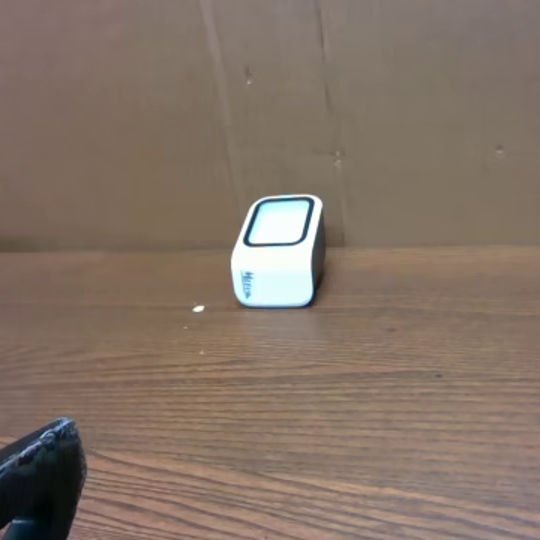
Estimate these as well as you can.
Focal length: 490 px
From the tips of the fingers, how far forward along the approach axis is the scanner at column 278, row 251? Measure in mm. 403 millimetres
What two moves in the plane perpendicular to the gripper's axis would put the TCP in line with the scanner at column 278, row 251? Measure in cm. 4.3 centimetres left; 12.6 centimetres down
